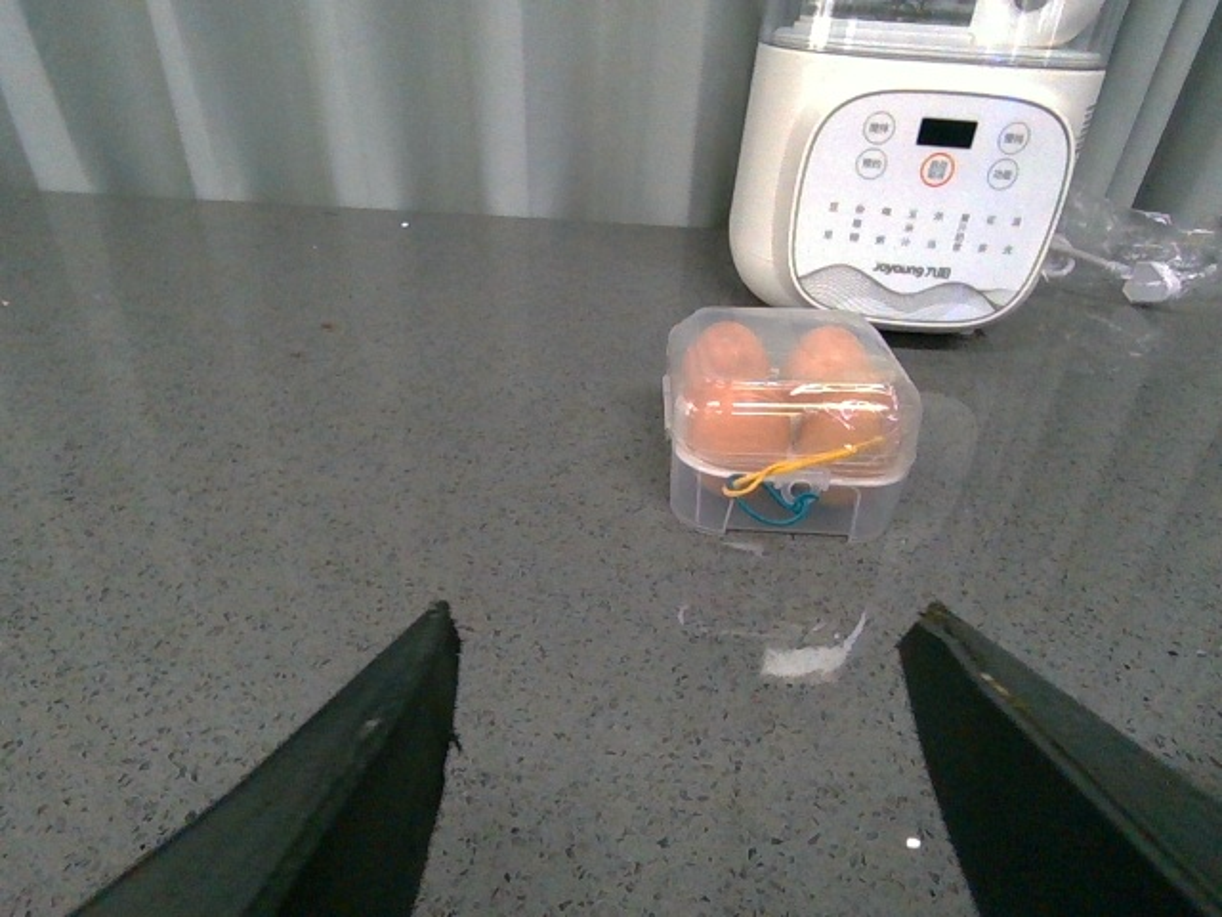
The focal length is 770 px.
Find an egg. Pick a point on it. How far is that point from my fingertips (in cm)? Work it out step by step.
Where the fingertips would meet: pixel (677, 630), depth: about 10.2 cm
Egg: pixel (728, 352), depth: about 32.3 cm
Forward = object depth - fingertip depth = 32.3 - 10.2 = 22.1 cm
Right of the fingertips: about 4.1 cm
Down from the fingertips: about -7.1 cm
Total distance = sqrt(forward^2 + right^2 + down^2) = sqrt(22.1^2 + 4.1^2 + (-7.1)^2) = 23.6 cm
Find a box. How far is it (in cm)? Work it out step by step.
Pixel: (791, 402)
Opposite edges: (665, 415), (917, 429)
Apparent span = sqrt((917 - 665)^2 + (429 - 415)^2) = 252 px
Actual span: about 9.8 cm
Distance = focal length * actual span / apparent span = 770 * 9.8 / 252 = 29.9 cm
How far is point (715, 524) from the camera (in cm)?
31.5
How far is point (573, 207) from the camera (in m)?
0.726
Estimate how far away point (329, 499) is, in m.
0.326
